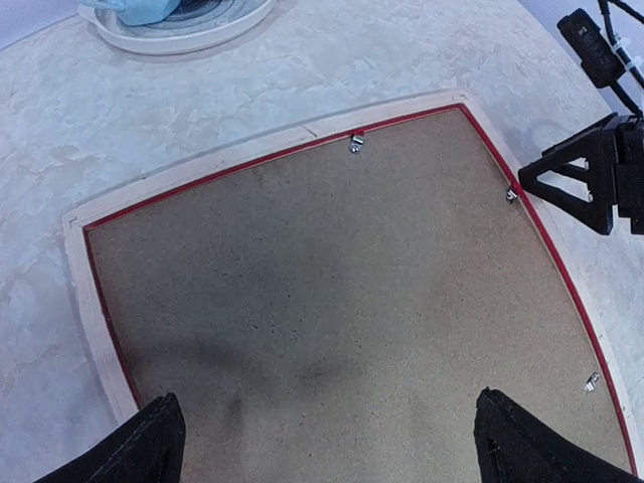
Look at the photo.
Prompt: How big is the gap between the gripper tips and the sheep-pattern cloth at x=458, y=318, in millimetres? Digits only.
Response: No sheep-pattern cloth visible.

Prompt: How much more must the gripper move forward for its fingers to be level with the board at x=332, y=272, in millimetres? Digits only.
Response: 118

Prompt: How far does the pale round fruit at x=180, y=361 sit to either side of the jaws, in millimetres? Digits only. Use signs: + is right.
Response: Not in the image.

